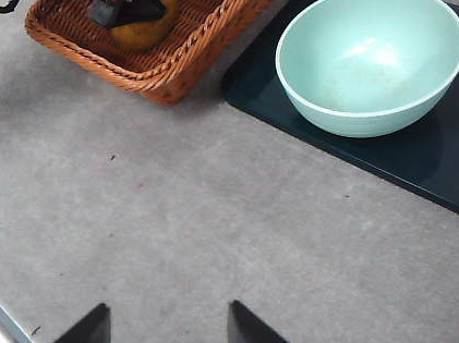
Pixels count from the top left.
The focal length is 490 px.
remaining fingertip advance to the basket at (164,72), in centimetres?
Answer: 28.5
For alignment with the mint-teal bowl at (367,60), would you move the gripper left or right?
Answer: right
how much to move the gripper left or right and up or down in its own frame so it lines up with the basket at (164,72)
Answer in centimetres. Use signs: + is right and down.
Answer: (-0.2, -2.8)
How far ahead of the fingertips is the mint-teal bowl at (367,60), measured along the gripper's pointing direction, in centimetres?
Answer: 29.3
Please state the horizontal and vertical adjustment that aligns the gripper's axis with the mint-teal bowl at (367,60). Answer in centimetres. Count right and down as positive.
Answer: (15.6, -3.5)
